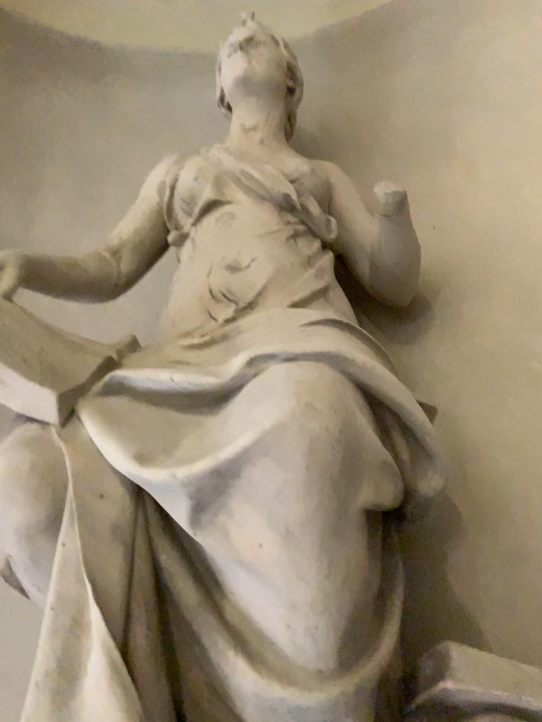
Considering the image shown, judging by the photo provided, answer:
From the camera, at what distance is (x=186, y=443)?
123 cm

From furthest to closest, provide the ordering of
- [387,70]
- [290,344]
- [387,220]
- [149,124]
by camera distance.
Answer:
[149,124] → [387,70] → [387,220] → [290,344]

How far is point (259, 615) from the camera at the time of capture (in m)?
1.18

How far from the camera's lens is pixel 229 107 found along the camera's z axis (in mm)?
2551

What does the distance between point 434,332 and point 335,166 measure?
102 cm

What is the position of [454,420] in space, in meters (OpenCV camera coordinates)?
(0.67, 0.23, 2.22)

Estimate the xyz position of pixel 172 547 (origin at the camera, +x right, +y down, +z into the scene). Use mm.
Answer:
(-212, 399, 1280)

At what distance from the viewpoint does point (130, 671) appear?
115 cm

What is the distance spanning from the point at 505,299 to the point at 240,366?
1.39m

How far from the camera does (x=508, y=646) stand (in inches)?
74.8

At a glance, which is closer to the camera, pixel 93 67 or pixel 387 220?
pixel 387 220

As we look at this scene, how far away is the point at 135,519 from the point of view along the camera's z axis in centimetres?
128

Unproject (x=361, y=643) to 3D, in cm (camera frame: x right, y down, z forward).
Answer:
(18, 58, 123)

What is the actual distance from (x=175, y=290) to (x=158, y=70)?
1953 mm

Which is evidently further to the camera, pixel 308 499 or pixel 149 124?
pixel 149 124

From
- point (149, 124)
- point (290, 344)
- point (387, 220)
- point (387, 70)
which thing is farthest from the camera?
point (149, 124)

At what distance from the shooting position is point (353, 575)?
1180 mm

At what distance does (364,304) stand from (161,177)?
0.95 m

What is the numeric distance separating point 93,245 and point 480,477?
2.01m

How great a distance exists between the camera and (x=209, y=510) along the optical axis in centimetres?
115

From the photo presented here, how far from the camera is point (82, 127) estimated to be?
3.14 meters

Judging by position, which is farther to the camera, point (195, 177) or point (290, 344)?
point (195, 177)

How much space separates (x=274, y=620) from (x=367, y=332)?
1.20 m
